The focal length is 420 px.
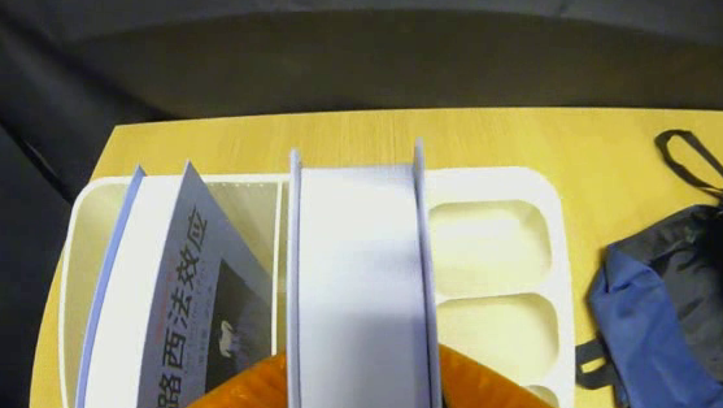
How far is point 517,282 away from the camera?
0.231m

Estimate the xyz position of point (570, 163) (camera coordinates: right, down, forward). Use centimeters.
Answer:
(27.0, -5.6, 48.1)

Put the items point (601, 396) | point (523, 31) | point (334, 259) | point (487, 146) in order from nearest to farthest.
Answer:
point (334, 259) → point (601, 396) → point (523, 31) → point (487, 146)

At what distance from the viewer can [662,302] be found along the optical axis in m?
0.307

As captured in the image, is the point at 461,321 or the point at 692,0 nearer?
the point at 461,321

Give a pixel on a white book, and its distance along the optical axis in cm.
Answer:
(361,325), 11.7 cm

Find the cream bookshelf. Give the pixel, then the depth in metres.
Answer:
(497, 200), 0.247 metres

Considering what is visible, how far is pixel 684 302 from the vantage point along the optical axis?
32.1 cm

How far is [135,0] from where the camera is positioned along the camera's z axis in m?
0.352

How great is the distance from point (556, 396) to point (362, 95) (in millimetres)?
431

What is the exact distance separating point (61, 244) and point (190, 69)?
508mm

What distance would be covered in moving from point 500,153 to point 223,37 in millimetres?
366

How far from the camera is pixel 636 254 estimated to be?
36.1cm

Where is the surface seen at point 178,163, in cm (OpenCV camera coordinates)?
(-23.4, -5.6, 48.6)

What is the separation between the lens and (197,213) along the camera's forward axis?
0.187m

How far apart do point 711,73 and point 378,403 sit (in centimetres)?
68.5

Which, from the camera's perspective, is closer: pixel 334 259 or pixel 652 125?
pixel 334 259

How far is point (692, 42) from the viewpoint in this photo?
384mm

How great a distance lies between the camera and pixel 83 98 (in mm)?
485
